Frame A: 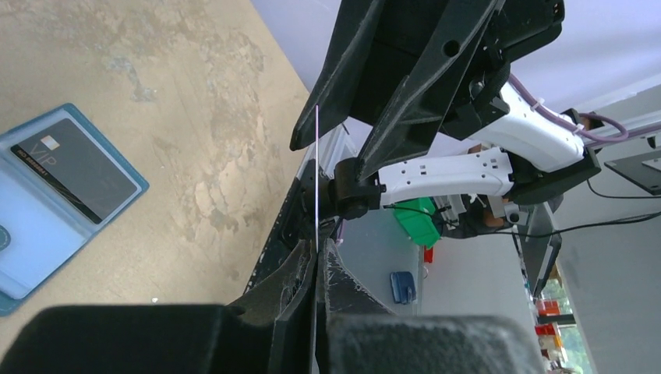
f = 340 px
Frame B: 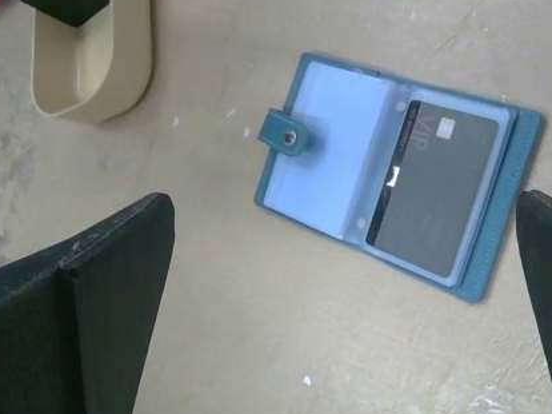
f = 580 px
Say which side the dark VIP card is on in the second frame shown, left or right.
Right.
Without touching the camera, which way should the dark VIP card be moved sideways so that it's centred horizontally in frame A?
Right.
